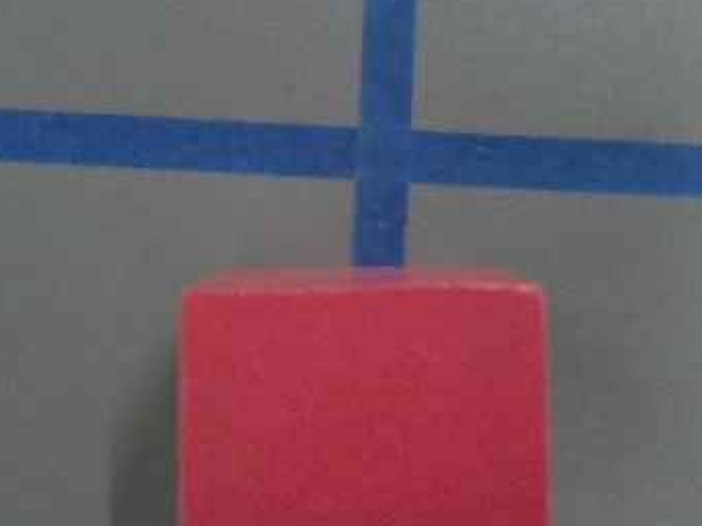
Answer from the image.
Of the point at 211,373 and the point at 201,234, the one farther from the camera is the point at 201,234.
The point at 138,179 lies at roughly 18 centimeters from the camera.
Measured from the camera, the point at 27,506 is 18 centimeters away.
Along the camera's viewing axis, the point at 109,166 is 18 centimeters out.
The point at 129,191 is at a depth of 18 centimeters.
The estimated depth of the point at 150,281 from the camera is 18 centimeters.
